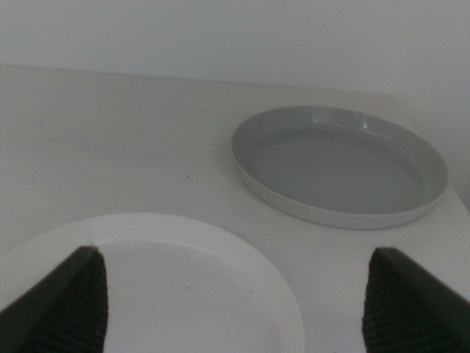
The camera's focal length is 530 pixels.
(1) In the wrist image, what vertical offset does the white bowl near (129, 289) have from the end effector's pointing axis in cm?
Solution: 13.7 down
(2) So is the grey bowl near (340, 164) left of the fingers, or right of them?
Solution: right
(3) Side offset from my fingertips to the white bowl near (129, 289) in cm?
Solution: 6.0 to the left
